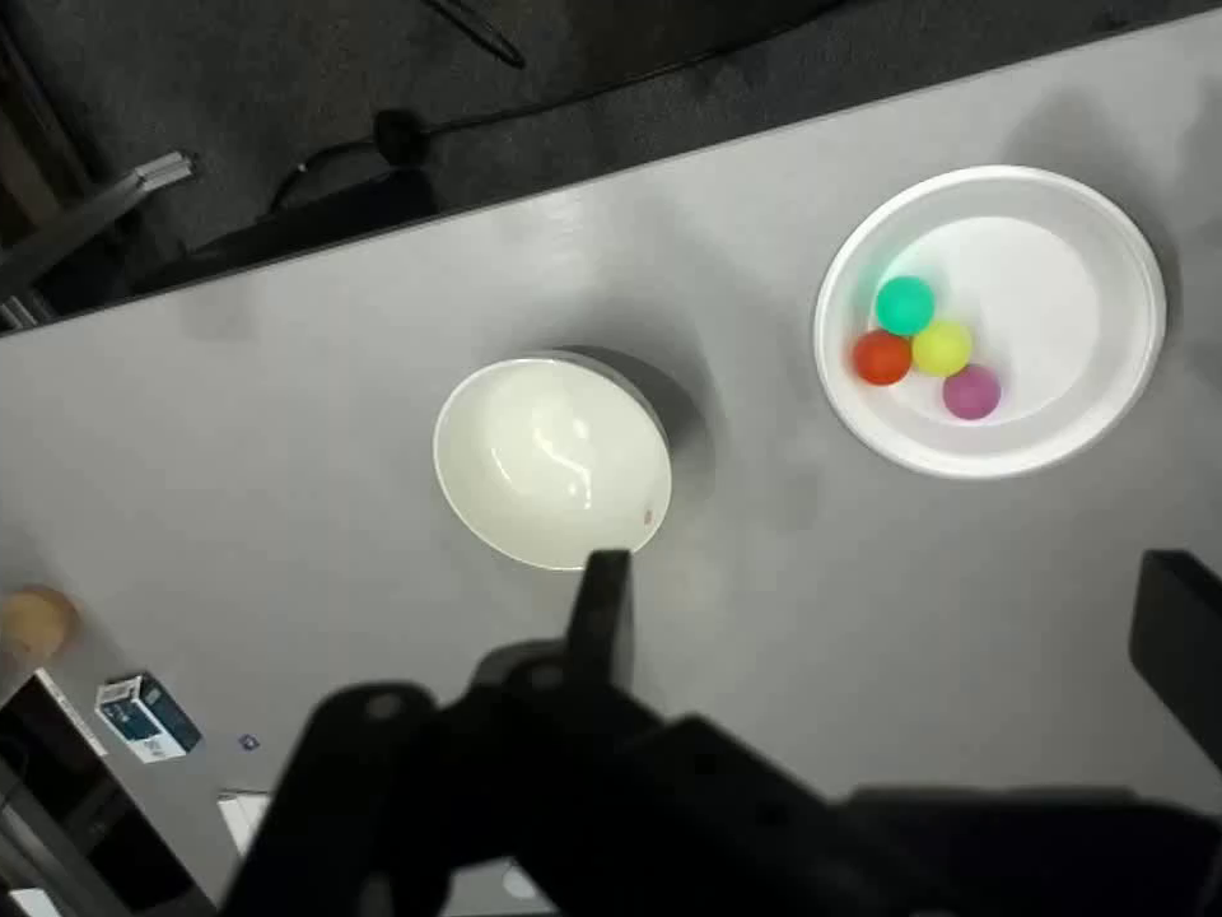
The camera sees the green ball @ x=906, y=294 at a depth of 61 centimeters.
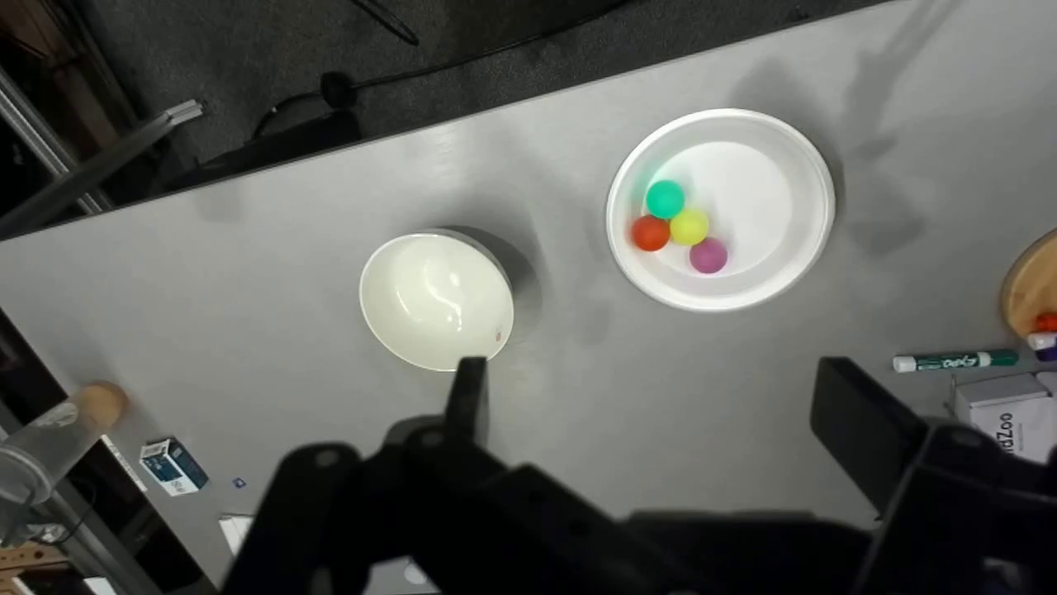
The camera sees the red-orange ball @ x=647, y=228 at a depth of 63 centimeters.
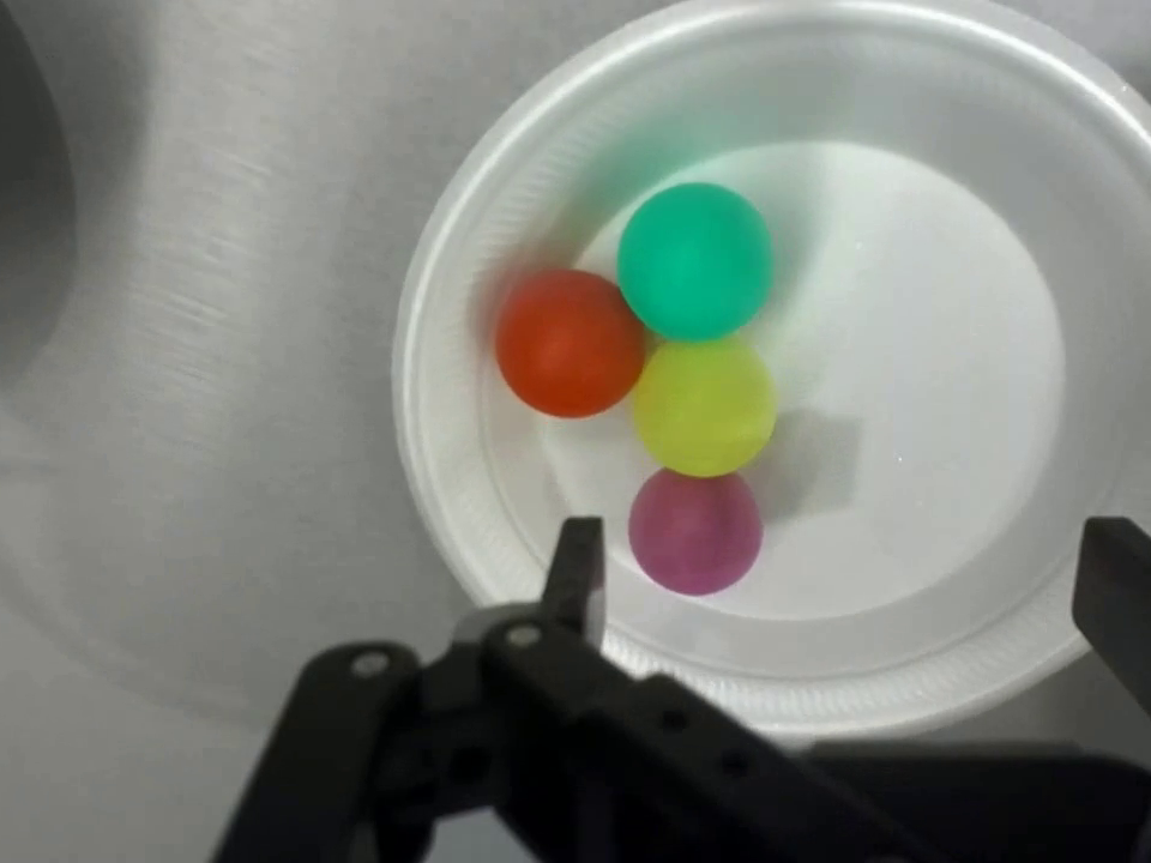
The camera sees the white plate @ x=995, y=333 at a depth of 24 centimeters.
